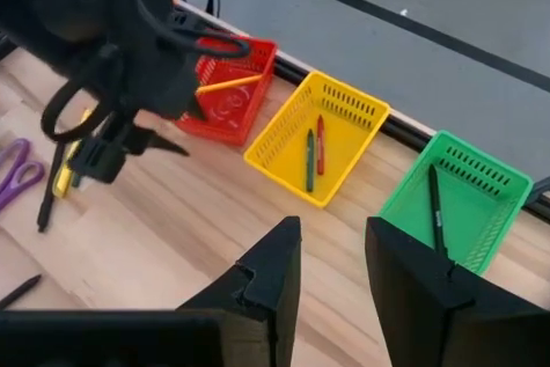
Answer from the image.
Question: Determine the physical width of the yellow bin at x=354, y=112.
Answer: Approx. 0.12 m.

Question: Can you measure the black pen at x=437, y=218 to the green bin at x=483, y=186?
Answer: Approx. 0.07 m.

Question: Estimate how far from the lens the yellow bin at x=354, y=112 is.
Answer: Approx. 0.49 m.

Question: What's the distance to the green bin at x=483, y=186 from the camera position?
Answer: Approx. 0.44 m.

